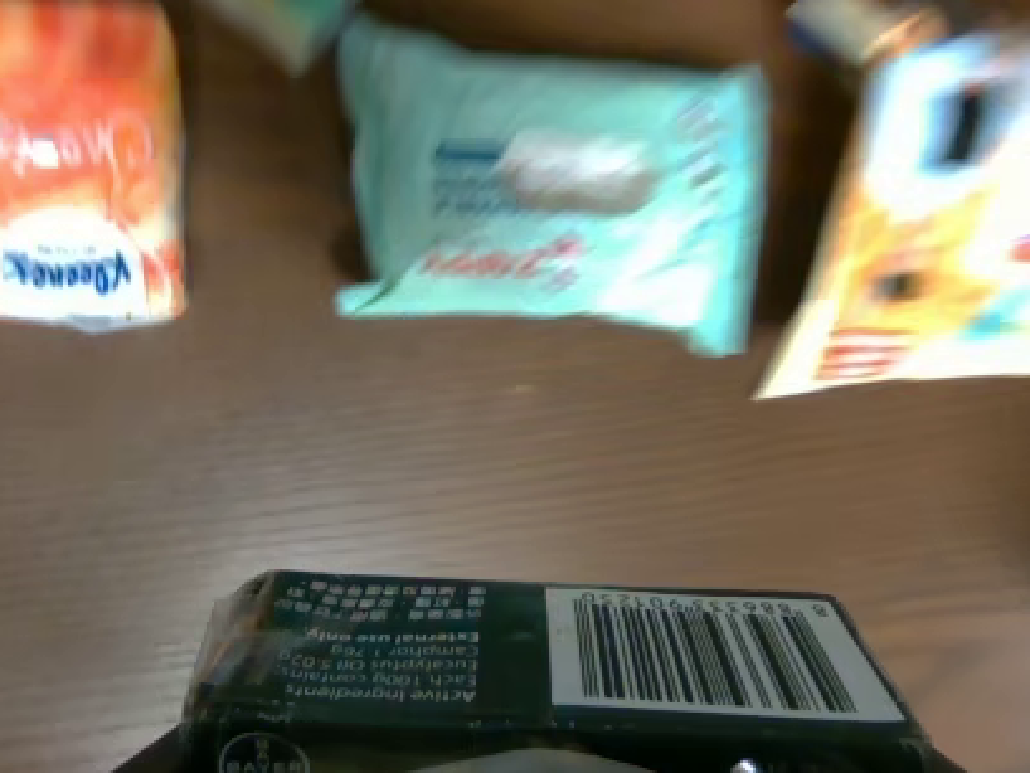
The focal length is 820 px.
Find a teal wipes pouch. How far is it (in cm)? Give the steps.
Location: (557, 174)
Edges: (532, 315), (558, 62)
Size in the image = √((558 − 532)² + (315 − 62)²) = 254 px
Physical size ≈ 6.8 cm
Depth = focal length × physical size / size in the image = 820 × 6.8 / 254 = 22.0 cm
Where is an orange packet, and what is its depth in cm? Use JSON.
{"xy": [49, 71], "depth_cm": 18.6}
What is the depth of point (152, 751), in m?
0.08
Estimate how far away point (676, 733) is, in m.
0.06
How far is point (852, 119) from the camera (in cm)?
27.6
